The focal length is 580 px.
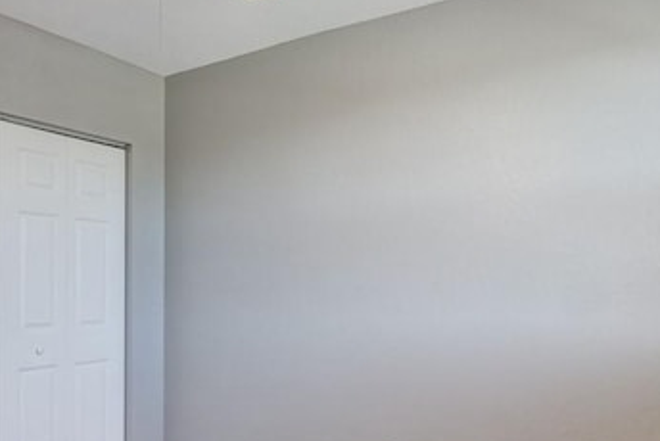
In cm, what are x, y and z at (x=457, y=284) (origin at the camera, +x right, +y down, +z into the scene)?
(56, 29, 255)

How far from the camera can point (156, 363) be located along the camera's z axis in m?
3.40

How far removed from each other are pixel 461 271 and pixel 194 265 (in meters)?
1.60

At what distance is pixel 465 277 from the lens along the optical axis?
2.54m

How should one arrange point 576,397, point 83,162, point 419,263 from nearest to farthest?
point 576,397, point 419,263, point 83,162

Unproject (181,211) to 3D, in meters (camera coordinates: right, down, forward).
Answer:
(-0.89, -0.04, 3.48)

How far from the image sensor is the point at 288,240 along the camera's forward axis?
120 inches

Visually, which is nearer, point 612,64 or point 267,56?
point 612,64

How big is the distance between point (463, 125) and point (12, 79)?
6.95ft

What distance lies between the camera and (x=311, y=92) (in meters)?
3.07

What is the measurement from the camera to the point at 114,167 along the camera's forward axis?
3340mm

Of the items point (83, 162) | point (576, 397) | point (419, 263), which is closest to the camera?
point (576, 397)

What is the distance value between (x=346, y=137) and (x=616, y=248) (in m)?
1.33

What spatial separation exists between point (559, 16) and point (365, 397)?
6.05 ft

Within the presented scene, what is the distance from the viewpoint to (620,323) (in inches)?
86.4

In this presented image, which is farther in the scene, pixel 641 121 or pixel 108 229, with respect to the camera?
pixel 108 229

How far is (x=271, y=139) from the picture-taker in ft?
10.4

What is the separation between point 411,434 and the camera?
259 centimetres

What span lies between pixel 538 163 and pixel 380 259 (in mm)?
806

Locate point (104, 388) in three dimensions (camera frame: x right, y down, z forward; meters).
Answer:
(-1.27, 0.95, 3.15)

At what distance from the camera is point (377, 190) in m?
2.81

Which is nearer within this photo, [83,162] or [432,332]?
[432,332]

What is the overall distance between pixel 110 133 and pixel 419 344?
2.04 meters
